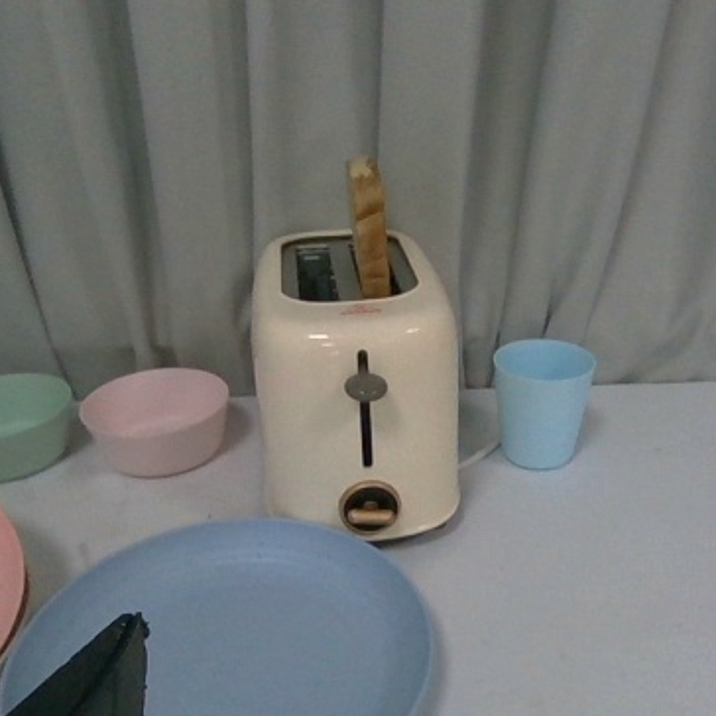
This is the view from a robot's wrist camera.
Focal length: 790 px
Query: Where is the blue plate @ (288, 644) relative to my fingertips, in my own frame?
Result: Left 5.7 centimetres, down 25.9 centimetres and forward 25.9 centimetres
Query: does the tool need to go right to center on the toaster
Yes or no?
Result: No
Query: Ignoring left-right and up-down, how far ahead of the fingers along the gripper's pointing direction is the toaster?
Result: Around 34.9 centimetres
